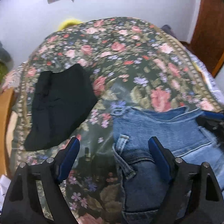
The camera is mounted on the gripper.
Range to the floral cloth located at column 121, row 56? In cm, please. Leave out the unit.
24.2
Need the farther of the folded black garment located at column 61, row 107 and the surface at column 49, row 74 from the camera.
surface at column 49, row 74
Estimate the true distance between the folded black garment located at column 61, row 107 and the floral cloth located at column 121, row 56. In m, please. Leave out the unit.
0.203
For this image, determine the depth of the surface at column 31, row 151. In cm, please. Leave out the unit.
20.8
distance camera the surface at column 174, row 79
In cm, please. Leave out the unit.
25.3
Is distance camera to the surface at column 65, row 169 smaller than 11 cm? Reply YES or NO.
YES
